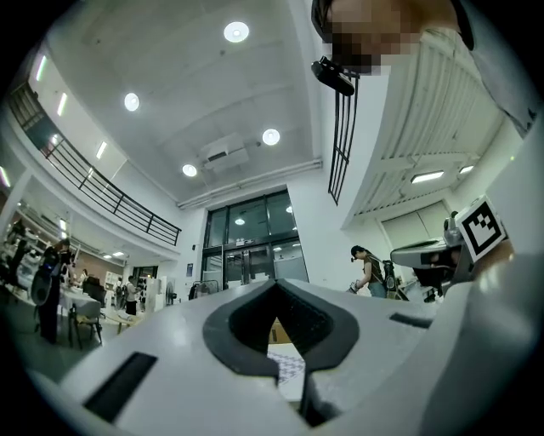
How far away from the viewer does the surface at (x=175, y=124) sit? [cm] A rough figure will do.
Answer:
Around 301 cm
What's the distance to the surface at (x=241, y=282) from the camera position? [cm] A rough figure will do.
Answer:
Around 423 cm
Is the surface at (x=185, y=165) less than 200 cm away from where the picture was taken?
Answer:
No
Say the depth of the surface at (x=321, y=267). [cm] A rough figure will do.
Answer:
Around 353 cm
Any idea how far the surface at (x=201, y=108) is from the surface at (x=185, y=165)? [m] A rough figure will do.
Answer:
Around 2.10 m
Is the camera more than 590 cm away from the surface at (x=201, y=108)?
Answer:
No
